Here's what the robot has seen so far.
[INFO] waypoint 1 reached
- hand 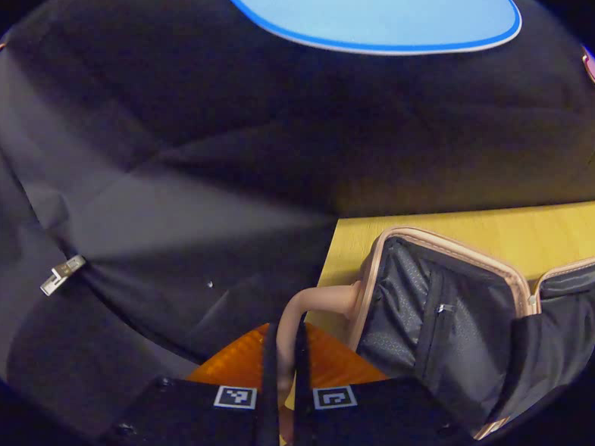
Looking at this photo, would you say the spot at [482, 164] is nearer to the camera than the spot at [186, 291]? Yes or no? Yes
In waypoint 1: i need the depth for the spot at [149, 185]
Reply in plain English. It's 31.7cm away.
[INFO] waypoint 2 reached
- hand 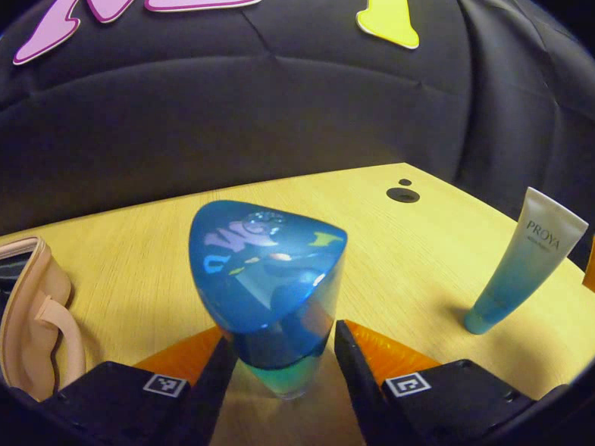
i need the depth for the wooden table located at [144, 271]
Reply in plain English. About 23.7cm from the camera.
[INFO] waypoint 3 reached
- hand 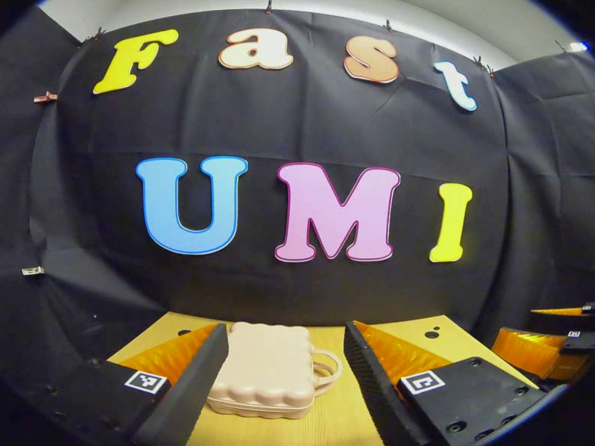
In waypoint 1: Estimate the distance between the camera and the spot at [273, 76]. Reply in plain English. Looks like 22.6cm.
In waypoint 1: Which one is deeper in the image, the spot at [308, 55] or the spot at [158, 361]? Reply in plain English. The spot at [158, 361] is more distant.
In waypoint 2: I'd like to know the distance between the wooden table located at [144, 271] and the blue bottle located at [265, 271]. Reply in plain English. Best guess: 24.8cm.
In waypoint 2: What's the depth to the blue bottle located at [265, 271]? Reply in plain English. 6.3cm, roughly.
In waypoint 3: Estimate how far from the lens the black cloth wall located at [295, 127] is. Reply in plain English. I'd estimate 64.0cm.
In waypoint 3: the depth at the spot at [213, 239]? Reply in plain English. Maybe 67.1cm.
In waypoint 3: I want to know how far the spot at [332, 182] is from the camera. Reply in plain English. Its depth is about 67.3cm.
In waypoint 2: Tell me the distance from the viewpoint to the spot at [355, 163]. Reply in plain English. Roughly 41.8cm.
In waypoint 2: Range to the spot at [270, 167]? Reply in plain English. I'd estimate 36.5cm.
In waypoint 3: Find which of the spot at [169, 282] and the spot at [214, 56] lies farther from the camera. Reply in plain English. It's the spot at [169, 282].
